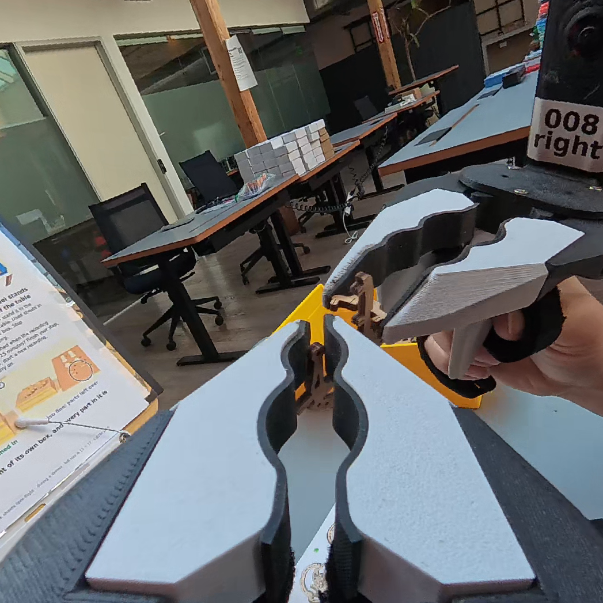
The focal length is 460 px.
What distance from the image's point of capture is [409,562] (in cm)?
6.1

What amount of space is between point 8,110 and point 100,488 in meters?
5.193

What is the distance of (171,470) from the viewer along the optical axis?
0.260 feet

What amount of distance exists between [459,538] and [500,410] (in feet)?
1.606

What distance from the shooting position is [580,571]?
5.9 centimetres

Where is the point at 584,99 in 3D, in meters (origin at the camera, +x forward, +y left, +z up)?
(0.212, -0.125, 0.086)

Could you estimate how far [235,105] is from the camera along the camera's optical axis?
4894mm

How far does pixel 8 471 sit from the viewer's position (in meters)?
0.396

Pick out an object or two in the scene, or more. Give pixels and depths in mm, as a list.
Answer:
- grey table (593, 457): 402 mm

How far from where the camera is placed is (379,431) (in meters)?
0.087

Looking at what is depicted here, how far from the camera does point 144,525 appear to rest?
6.9cm

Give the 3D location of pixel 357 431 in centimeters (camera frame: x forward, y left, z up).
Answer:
(9.3, -1.2, -2.8)

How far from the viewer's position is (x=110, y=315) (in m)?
4.888
